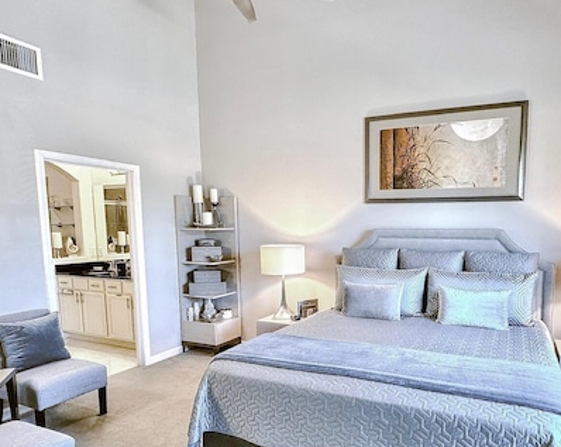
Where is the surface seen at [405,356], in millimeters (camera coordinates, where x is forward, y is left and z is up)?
(2063, -714, -746)

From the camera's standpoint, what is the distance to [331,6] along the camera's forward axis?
3.79 metres

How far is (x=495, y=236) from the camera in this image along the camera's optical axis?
10.3 feet

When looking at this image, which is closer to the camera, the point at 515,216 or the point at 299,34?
the point at 515,216

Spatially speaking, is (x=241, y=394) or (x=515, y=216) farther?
(x=515, y=216)

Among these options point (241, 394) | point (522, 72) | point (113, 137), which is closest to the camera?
point (241, 394)

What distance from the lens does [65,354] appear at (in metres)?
3.26

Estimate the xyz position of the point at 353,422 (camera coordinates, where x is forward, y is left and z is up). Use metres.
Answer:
(1.76, -0.35, -0.94)

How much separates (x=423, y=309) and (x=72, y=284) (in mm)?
4244

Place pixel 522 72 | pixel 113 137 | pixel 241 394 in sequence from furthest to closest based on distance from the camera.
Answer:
pixel 113 137, pixel 522 72, pixel 241 394

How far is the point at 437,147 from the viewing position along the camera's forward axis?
338 centimetres

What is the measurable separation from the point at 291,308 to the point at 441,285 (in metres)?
1.91

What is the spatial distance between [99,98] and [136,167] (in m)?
0.70

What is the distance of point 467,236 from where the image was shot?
326 cm

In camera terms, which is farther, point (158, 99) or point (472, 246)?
point (158, 99)

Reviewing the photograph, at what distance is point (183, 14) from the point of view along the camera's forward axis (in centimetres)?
456

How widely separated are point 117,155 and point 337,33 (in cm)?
248

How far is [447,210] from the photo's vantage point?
11.1 ft

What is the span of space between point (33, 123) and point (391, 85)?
3059 mm

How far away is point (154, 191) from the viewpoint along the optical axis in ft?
14.3

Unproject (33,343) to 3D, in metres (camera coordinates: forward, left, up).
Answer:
(3.09, 1.76, -0.88)

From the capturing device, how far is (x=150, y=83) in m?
4.26

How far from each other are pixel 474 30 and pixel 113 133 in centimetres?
347
